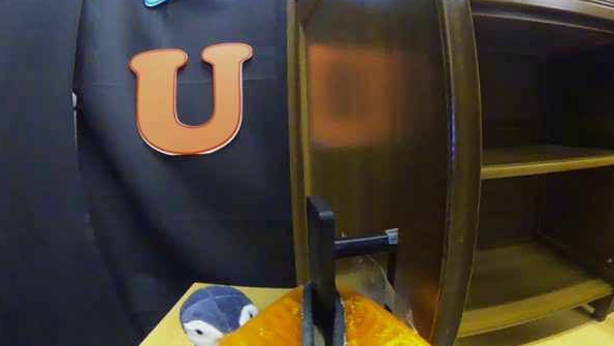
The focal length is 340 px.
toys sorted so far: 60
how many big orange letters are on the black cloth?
just one

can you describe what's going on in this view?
a dark wooden cabinet with shelves stands on the right, next to a black cloth with an orange letter u on it. below, a plush toy in dark blue and white sits on a yellowish surface, and a black gripper with some orange material sticks into the view from the bottom.

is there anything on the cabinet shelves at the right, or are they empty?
the shelves look empty.

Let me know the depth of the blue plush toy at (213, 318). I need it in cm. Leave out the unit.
33.3

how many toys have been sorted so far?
60 toys have been sorted so far.

